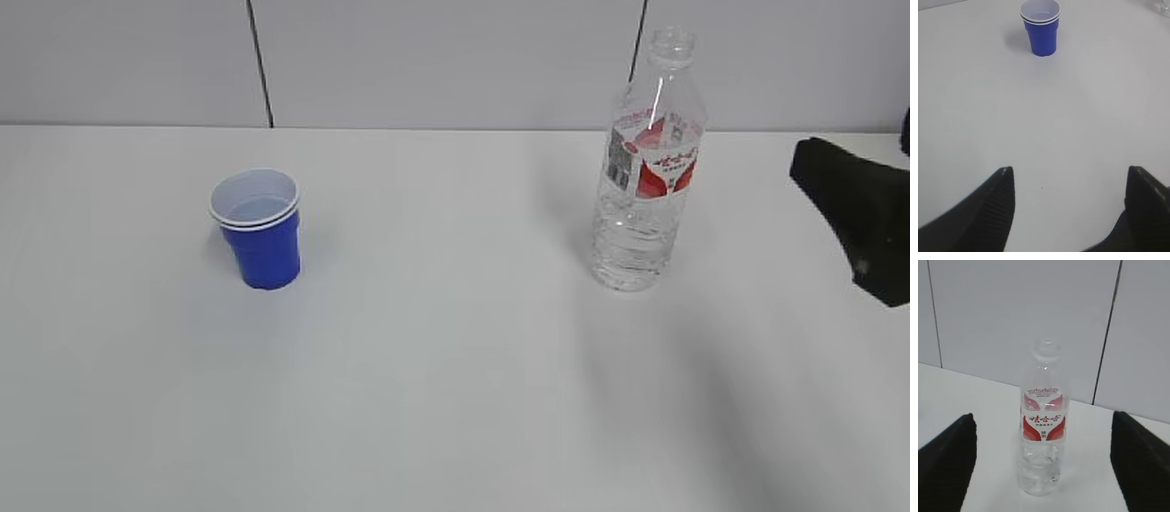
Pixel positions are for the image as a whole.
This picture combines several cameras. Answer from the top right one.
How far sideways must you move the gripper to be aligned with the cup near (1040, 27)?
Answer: Left by 4.6 centimeters
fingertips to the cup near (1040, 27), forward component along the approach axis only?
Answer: 36.7 centimeters
